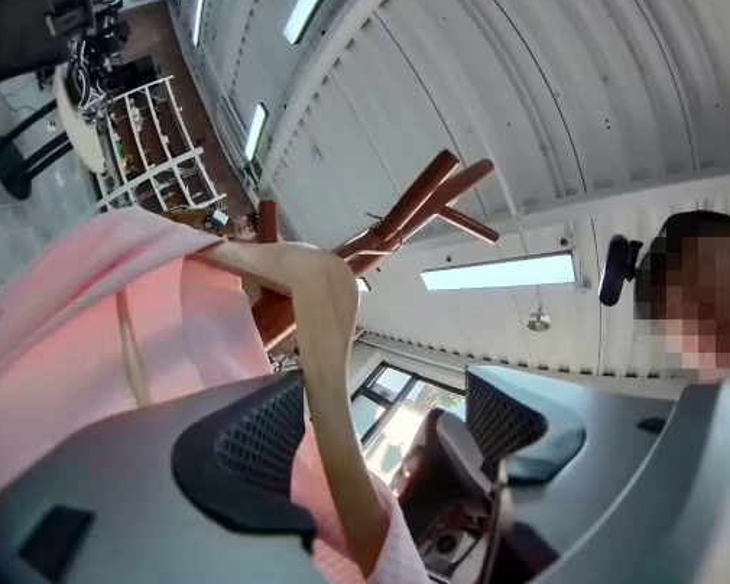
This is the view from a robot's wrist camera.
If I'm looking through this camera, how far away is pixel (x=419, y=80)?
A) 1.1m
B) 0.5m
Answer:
A
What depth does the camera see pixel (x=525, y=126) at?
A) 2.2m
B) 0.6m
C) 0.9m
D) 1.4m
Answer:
C
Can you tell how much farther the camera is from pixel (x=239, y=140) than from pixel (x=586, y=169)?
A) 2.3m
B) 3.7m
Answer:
A
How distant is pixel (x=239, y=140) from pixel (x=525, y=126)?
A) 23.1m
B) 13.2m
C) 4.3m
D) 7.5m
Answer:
C
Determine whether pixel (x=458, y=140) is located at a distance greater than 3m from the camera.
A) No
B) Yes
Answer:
A
